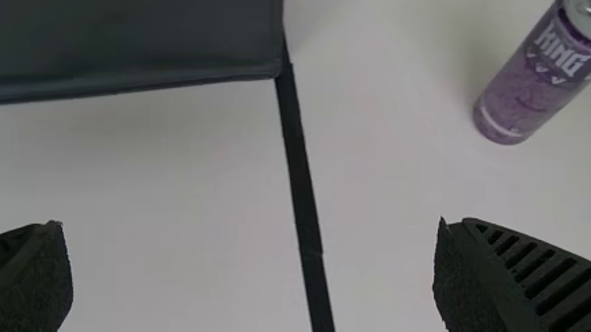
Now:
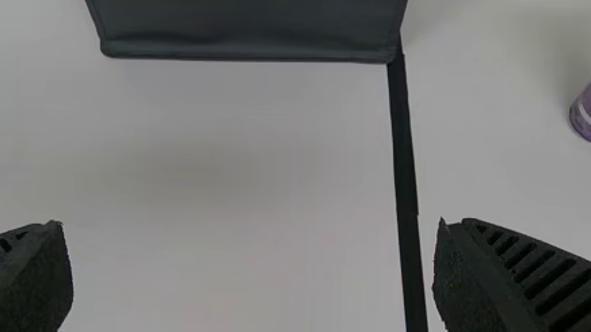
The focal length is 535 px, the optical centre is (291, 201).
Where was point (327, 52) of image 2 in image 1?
[205, 72]
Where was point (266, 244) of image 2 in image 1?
[160, 311]
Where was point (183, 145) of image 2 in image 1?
[53, 206]
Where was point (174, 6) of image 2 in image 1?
[11, 47]
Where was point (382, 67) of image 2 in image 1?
[269, 82]
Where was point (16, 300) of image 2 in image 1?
on the gripper
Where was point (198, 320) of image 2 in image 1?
out of view
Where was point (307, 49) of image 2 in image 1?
[181, 72]
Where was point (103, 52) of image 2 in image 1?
out of view
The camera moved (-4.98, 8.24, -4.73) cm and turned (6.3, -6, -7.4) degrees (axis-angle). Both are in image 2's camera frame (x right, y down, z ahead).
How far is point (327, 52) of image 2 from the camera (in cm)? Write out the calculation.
In image 1: (205, 72)
Lens distortion: small
Corrected for the turn = (205, 72) rotated by (-6.3, 6, 7.4) degrees = (276, 128)
Shift in y = 128 - 52 = 76 px
Pixels from centre = 128 - 201 = -73 px
Depth = (focal length * move down - pixels from centre * move ahead) / shift = (535 * 8.24 - (-73) * (-4.73)) / 76 = (4408.4 - 345.29) / 76 = 4063.11 / 76 = 53.5 cm
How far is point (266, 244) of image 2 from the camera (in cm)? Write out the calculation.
In image 1: (160, 311)
Lens distortion: small
Corrected for the turn = (160, 311) rotated by (-6.3, 6, 7.4) degrees = (198, 356)
Shift in y = 356 - 244 = 112 px
Pixels from centre = 356 - 201 = 155 px
Depth = (focal length * move down - pixels from centre * move ahead) / shift = (535 * 8.24 - 155 * (-4.73)) / 112 = (4408.4 - (-733.15)) / 112 = 5141.55 / 112 = 45.9 cm
